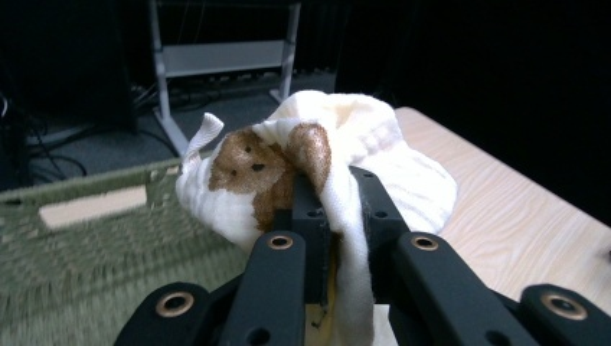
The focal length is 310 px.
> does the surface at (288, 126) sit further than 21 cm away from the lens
no
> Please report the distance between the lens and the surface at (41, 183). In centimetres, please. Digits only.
125.3
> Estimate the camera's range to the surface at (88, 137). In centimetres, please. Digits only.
151.0
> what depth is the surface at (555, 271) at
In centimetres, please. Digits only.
42.5
